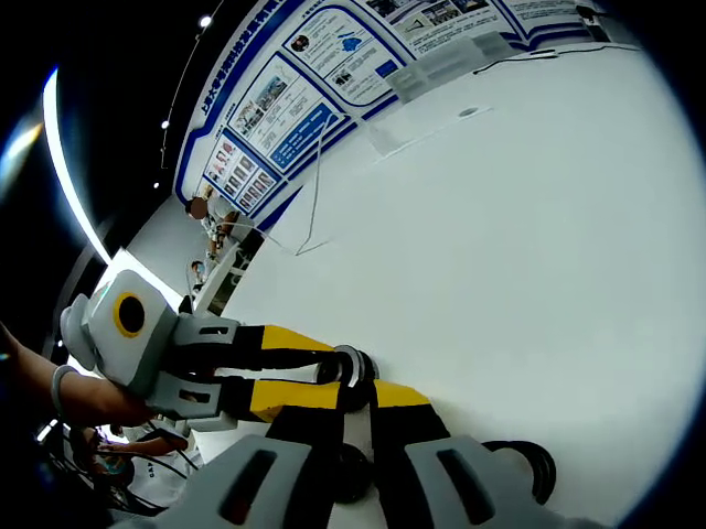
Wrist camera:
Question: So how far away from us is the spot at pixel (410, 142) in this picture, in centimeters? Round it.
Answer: 37 cm

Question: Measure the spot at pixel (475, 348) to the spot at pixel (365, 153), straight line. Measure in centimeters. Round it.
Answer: 56 cm

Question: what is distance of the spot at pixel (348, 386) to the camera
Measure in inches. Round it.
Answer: 5 in

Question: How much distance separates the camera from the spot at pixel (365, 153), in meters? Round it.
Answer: 0.54 m

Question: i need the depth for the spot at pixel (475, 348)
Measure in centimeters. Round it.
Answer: 10 cm

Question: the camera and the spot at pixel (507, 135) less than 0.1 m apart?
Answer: no

